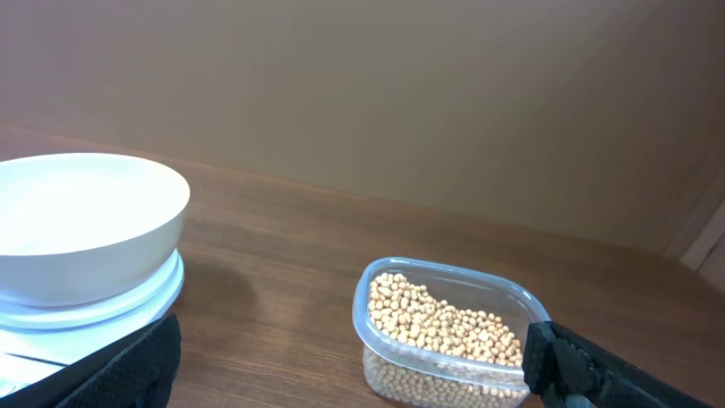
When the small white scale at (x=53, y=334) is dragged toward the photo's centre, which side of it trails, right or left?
left
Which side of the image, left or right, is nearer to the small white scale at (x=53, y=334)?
left
